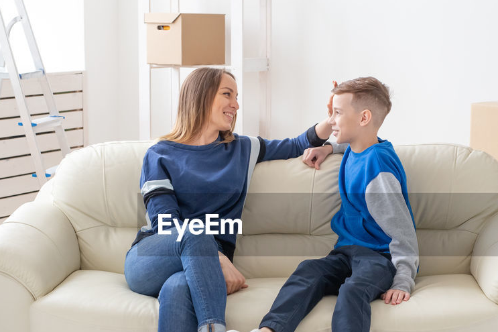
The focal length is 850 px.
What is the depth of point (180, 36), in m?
3.932
